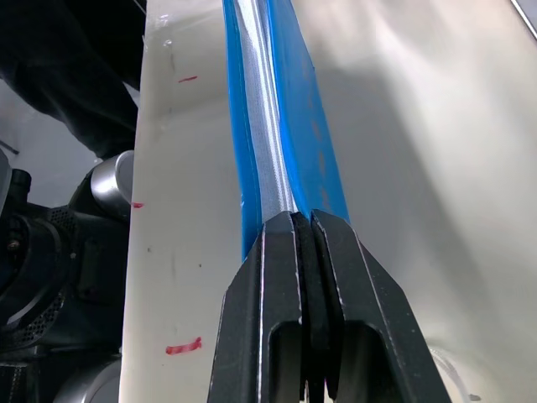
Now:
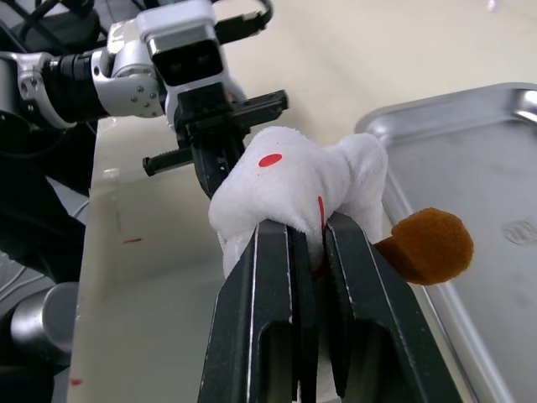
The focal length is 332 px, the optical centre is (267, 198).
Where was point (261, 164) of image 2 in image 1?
moved
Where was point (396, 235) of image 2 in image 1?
on the gripper
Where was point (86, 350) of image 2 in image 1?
[146, 179]
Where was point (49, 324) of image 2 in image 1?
[121, 184]
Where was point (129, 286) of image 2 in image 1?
[185, 121]
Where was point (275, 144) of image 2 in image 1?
moved
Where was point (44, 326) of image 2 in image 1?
[117, 185]
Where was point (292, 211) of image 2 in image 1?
moved
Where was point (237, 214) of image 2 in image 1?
moved
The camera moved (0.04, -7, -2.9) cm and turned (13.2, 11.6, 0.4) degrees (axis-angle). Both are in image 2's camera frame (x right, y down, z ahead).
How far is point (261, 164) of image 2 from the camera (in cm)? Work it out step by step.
In image 1: it moved, so can't triangulate
Estimated depth ≈ 9.1 cm
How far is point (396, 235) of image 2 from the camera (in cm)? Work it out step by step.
In image 1: it moves with the camera, so can't triangulate
Estimated depth ≈ 8.4 cm
